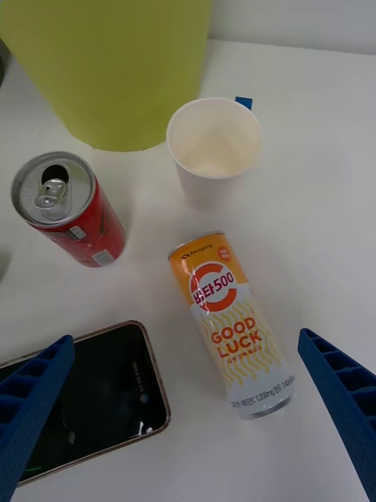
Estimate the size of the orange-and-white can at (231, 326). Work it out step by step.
Real size ≈ 13.0 cm
Endpoints: (190, 240), (272, 411)
Size in pixels = √((272 − 190)² + (411 − 240)²) = 190 px
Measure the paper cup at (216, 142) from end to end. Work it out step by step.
Real size ≈ 7.2 cm
Endpoints: (200, 99), (233, 188)
Size in pixels = √((233 − 200)² + (188 − 99)²) = 95 px
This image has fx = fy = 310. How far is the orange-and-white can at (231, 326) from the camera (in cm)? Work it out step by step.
Distance from the camera = focal length × real size ÷ size in pixels = 310 × 13.0 ÷ 190 = 21.2 cm
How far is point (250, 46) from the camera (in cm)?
35.9
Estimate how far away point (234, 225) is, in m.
0.293
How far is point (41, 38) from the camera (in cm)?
19.3
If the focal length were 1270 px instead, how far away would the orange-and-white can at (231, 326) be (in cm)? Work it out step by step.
Distance from the camera = focal length × real size ÷ size in pixels = 1270 × 13.0 ÷ 190 = 86.9 cm
